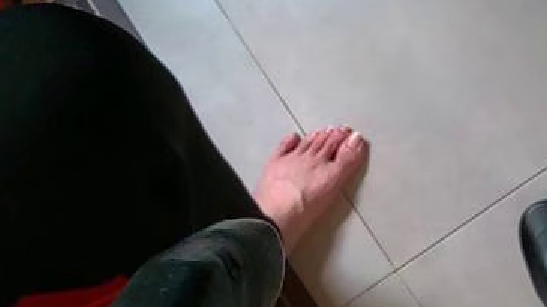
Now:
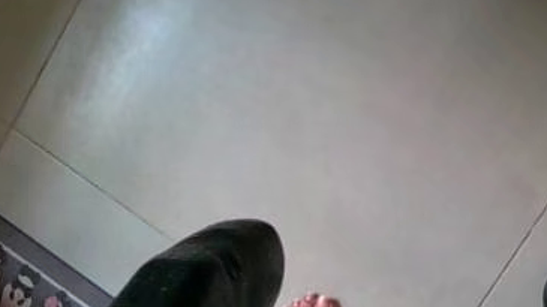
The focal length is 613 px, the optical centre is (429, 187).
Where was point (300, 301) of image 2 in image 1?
[333, 130]
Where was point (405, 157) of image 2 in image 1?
[487, 33]
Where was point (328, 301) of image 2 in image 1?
[360, 140]
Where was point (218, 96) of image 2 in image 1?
out of view
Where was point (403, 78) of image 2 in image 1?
out of view
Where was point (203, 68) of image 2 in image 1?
out of view
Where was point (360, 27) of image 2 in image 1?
out of view
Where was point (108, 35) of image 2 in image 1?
out of view
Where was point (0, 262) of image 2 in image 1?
out of view
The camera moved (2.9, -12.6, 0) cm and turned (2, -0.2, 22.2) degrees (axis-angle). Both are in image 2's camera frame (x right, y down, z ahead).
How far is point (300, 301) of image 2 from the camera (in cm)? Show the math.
In image 1: (333, 130)
Lens distortion: small
Without the rotation = (333, 130) rotated by (-2, 0.2, -22.2) degrees = (325, 191)
Parallax in y = 191 - 301 = -110 px
Pixels from centre = 191 - 187 = 4 px
Depth = (focal length * move down - pixels from centre * move ahead) / parallax = (613 * (-12.6) - 4 * 0) / (-110) = (-7723.8 - 0) / (-110) = -7723.8 / (-110) = 70.2 cm
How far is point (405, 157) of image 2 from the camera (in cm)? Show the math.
In image 1: (487, 33)
Lens distortion: small
Without the rotation = (487, 33) rotated by (-2, 0.2, -22.2) degrees = (431, 44)
Parallax in y = 44 - 157 = -113 px
Pixels from centre = 44 - 187 = -143 px
Depth = (focal length * move down - pixels from centre * move ahead) / parallax = (613 * (-12.6) - (-143) * 0) / (-113) = (-7723.8 - 0) / (-113) = -7723.8 / (-113) = 68.4 cm
